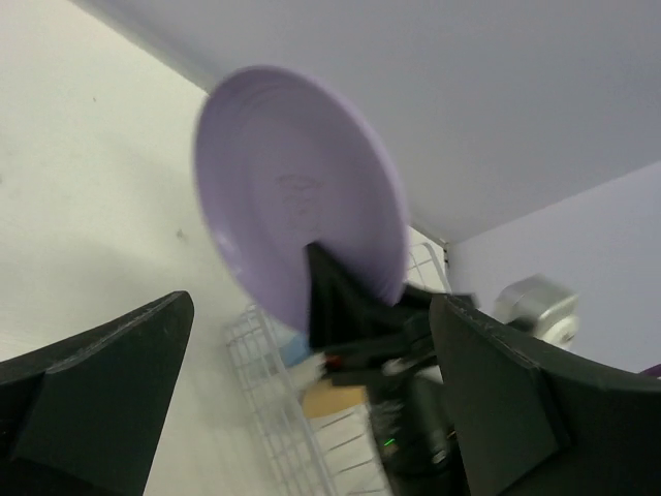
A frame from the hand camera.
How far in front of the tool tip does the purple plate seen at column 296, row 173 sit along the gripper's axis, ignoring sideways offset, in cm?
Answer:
Around 14.3 centimeters forward.
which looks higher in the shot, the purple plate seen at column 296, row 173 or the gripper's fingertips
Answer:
The purple plate seen at column 296, row 173 is higher in the shot.
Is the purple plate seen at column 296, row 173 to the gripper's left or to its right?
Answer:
I'm going with left.
